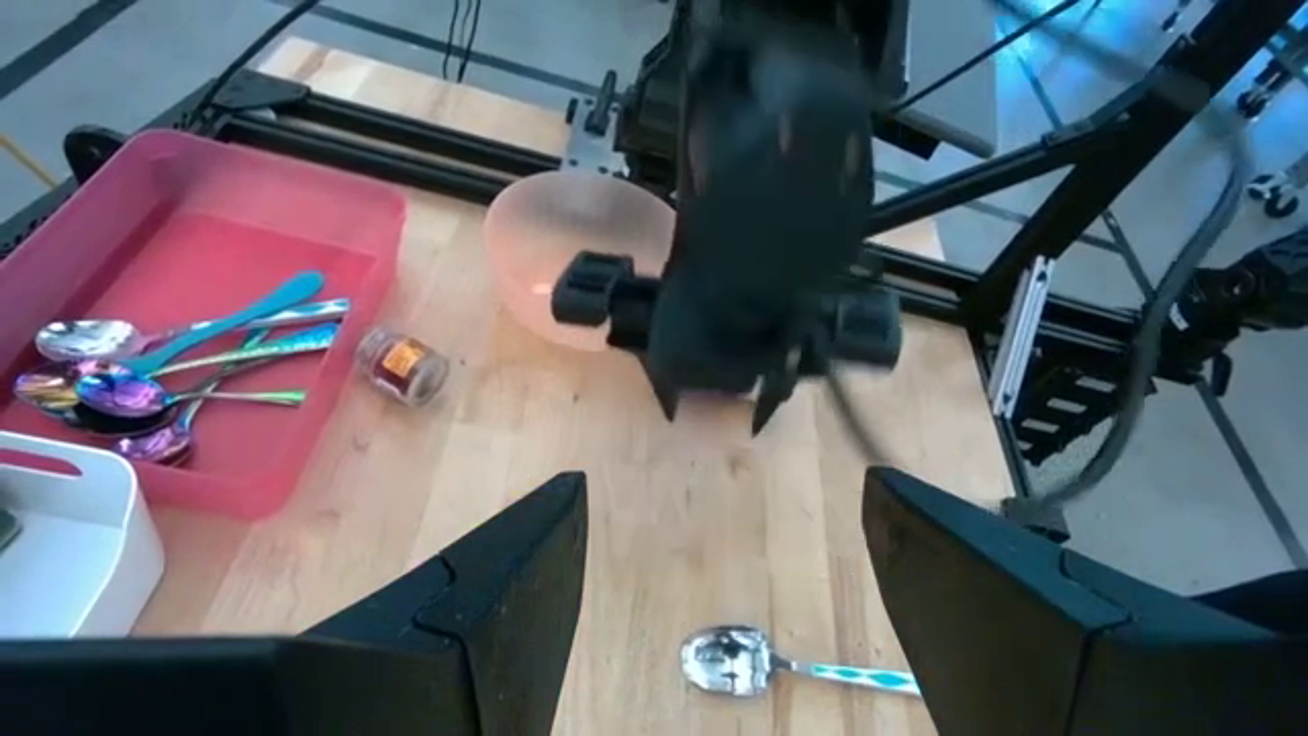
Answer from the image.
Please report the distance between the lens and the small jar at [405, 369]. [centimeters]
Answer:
43.8 cm
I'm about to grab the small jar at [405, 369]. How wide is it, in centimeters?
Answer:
4.1 cm
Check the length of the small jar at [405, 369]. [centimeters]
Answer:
5.7 cm
